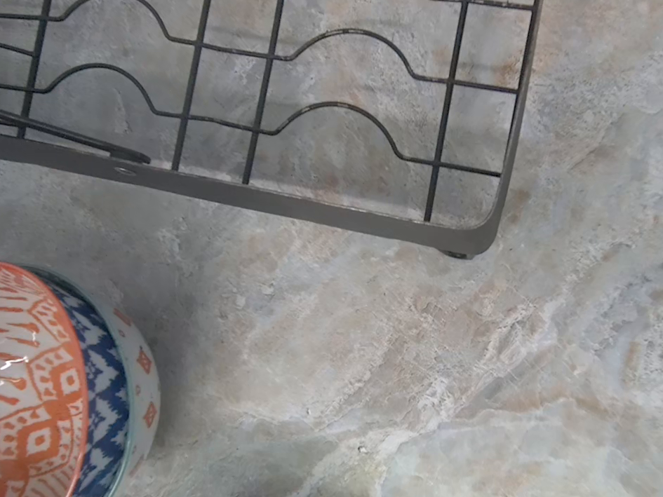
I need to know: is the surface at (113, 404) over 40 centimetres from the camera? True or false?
false

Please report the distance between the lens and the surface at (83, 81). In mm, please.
320 millimetres

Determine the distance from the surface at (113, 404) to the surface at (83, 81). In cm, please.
19.0 centimetres

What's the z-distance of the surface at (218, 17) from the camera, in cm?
29.6 centimetres

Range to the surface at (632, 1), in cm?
22.4 centimetres

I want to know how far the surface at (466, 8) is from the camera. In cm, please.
25.0 centimetres

